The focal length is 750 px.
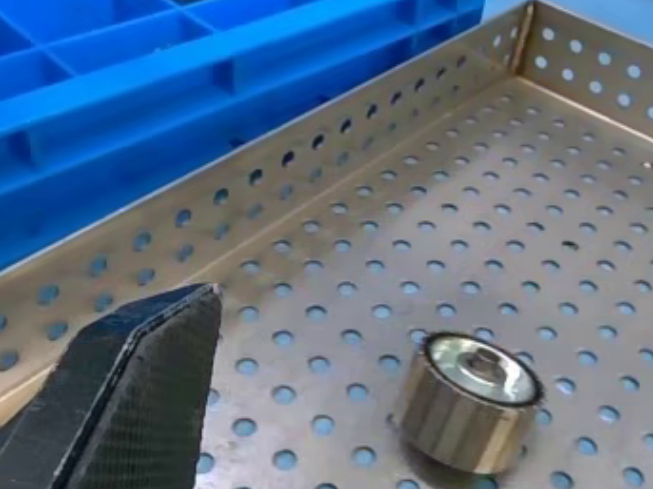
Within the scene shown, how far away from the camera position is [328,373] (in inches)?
8.94

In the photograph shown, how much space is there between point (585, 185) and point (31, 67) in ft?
0.712

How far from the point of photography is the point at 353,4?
0.278m

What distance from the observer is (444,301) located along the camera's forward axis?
25.3 cm

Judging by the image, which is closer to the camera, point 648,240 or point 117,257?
point 117,257

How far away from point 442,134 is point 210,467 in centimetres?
18.2

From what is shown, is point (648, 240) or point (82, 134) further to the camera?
point (648, 240)

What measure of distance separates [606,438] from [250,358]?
0.359 ft

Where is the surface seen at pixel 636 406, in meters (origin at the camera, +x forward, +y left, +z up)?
(0.225, -0.097, -0.051)

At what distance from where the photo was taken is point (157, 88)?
9.16 inches

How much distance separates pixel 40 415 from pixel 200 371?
0.094ft

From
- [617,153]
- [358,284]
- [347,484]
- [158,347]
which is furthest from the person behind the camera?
[617,153]

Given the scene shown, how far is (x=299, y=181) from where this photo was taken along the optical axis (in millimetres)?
272

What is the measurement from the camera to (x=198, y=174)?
0.750 feet

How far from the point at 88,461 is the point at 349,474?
148mm

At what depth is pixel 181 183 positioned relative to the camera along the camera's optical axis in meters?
0.225

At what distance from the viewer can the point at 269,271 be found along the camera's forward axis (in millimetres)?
257

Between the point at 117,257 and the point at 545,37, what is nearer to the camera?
the point at 117,257

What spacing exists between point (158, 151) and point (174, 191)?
3.0 cm

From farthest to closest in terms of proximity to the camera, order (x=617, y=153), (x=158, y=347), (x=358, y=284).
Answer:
(x=617, y=153)
(x=358, y=284)
(x=158, y=347)

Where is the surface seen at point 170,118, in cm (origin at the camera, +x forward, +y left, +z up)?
(24.4, 5.0, 4.1)

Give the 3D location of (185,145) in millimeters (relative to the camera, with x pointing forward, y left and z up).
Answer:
(257, 48, 34)

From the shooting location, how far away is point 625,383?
233 mm
